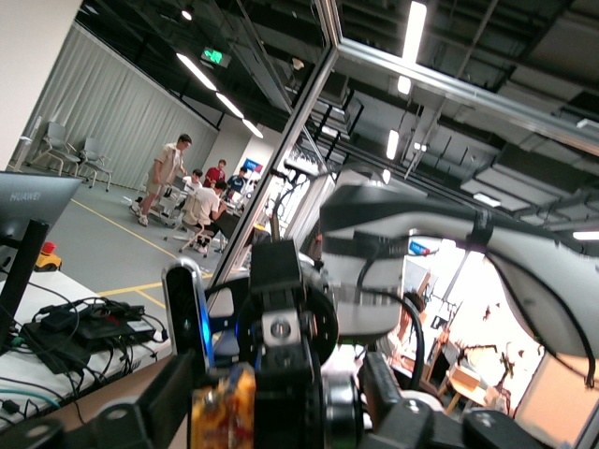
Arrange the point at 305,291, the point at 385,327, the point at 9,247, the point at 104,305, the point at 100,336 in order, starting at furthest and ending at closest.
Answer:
the point at 104,305
the point at 100,336
the point at 9,247
the point at 385,327
the point at 305,291

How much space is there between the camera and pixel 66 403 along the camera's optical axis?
824 millimetres

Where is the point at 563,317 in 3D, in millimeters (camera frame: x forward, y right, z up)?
(370, 269, -92)

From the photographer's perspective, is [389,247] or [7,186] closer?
[389,247]

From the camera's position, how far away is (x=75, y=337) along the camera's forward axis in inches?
38.60

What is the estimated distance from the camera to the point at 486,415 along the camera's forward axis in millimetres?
100

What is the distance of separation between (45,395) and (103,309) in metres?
0.34

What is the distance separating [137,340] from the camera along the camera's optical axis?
1132 mm

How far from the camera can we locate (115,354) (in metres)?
1.03

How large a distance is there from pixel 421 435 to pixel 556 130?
1.25m

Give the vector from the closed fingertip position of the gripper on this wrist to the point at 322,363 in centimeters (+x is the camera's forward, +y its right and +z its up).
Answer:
(2.7, 2.1, -0.9)

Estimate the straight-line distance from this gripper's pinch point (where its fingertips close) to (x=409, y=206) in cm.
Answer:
26.1

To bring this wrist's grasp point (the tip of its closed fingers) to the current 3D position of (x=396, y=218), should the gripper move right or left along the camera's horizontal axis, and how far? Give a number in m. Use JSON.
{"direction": "right", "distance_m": 0.107}

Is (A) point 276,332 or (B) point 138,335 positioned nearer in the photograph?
(A) point 276,332

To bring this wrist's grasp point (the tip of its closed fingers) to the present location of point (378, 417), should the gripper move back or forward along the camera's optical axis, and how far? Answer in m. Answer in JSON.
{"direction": "back", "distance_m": 0.045}

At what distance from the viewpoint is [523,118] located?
107.2 cm

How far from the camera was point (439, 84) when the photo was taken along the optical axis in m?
1.11

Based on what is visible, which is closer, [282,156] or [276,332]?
[276,332]

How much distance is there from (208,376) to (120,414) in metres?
0.05

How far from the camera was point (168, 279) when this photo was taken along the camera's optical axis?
0.18 m

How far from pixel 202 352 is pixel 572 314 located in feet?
1.24

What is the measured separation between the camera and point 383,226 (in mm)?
375

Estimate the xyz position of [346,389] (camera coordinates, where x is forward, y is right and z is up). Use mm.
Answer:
(148, 18, -66)

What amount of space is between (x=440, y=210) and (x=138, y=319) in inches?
44.50

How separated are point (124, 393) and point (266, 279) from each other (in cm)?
95.9

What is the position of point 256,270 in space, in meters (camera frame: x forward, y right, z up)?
(0.190, -0.024, -0.022)

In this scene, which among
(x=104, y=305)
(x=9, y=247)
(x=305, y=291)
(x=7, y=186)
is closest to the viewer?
(x=305, y=291)
